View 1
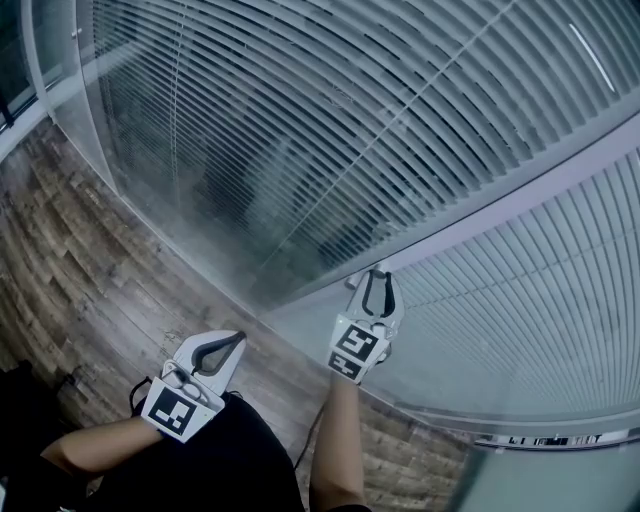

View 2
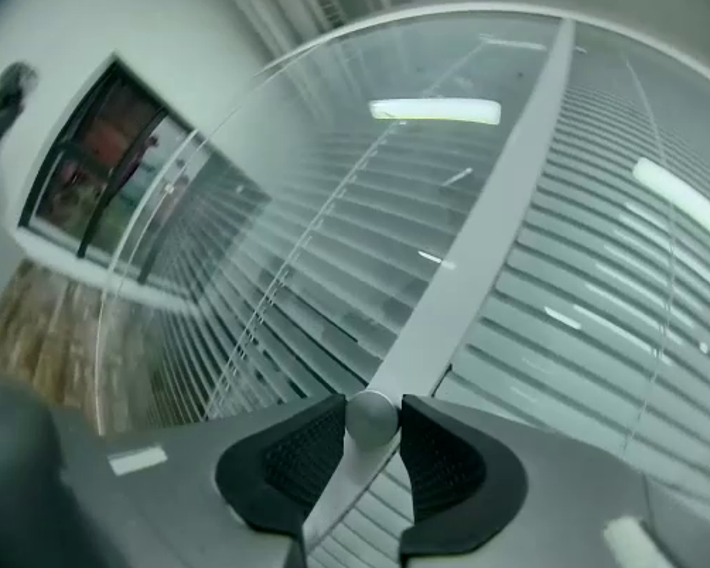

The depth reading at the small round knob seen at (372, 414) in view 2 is 11 centimeters.
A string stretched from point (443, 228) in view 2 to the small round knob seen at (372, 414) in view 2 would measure 15 centimeters.
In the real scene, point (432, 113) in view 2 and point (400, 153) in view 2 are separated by 8 centimeters, point to point.
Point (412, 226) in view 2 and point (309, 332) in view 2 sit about 13 centimeters from each other.
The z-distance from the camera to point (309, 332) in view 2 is 19 centimeters.
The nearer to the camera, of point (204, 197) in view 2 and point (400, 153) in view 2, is point (400, 153) in view 2.
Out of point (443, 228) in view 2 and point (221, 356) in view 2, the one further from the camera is point (221, 356) in view 2.
